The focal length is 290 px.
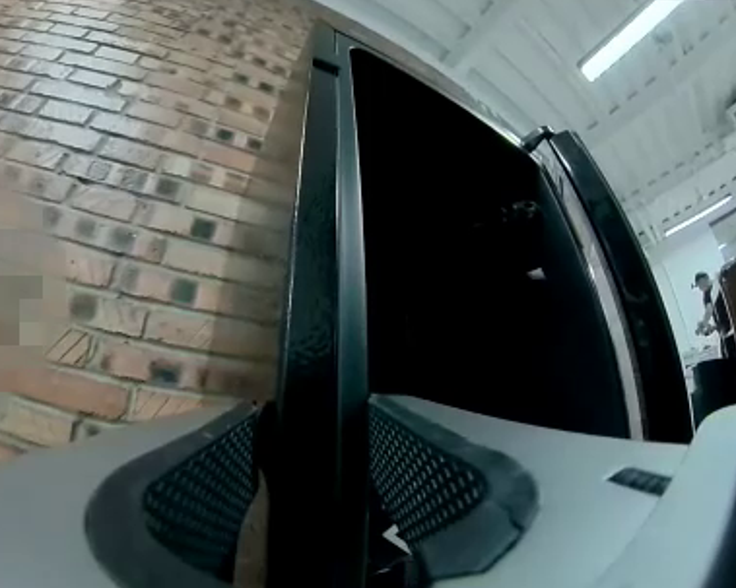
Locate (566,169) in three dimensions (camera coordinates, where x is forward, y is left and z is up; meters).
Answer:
(0.346, -0.273, 0.156)

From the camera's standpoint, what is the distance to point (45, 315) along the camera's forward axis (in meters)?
0.26

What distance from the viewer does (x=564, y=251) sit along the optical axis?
340 mm

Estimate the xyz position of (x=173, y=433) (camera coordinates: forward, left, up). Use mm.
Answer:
(74, 56, -45)

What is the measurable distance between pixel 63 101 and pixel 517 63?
8.440 feet

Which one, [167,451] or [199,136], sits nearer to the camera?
[167,451]

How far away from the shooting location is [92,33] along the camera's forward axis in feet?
1.14

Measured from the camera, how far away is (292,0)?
0.88 meters

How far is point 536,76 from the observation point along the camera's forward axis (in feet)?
5.85

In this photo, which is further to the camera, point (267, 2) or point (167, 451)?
point (267, 2)

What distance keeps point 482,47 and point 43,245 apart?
241.2 cm

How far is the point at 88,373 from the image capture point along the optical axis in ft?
0.93

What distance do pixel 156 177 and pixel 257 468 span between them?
516mm

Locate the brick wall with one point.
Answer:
[43,125]

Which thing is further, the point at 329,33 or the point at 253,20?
the point at 253,20

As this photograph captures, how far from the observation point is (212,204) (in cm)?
45.2

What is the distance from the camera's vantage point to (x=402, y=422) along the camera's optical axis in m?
0.10

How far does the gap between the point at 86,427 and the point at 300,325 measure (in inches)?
15.89

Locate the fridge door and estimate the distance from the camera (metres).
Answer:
(325,321), 0.116 metres
